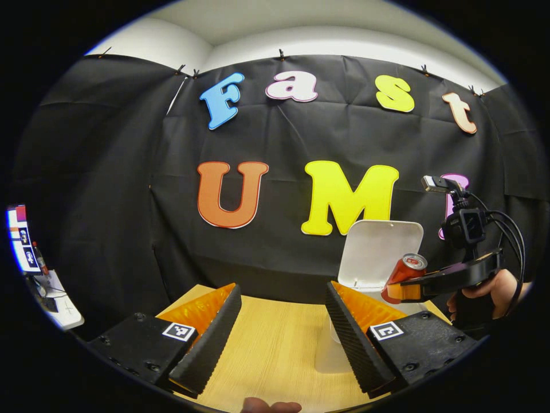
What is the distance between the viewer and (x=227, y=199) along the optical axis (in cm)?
66.8

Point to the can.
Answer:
[406,272]

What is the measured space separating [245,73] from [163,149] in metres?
0.537

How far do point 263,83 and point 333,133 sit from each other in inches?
15.52

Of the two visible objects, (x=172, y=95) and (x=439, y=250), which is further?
(x=172, y=95)

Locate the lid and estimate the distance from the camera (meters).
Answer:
(380, 253), 0.332 meters

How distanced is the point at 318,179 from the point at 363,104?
0.409 meters

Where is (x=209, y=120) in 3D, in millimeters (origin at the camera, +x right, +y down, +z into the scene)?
(-282, -413, 670)

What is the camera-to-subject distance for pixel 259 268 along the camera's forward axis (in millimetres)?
652

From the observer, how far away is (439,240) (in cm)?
48.3

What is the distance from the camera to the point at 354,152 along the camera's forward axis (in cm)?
57.8

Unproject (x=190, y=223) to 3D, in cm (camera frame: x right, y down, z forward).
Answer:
(-34.6, 7.6, 69.2)

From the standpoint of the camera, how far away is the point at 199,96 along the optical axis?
658mm

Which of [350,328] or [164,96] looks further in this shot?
[164,96]

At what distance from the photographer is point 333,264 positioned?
0.587 meters

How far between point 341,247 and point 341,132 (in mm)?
468

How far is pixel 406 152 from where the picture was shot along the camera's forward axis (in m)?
0.526

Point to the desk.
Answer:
[271, 350]

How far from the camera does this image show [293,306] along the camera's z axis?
2.060 feet

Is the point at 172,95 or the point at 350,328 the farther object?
the point at 172,95
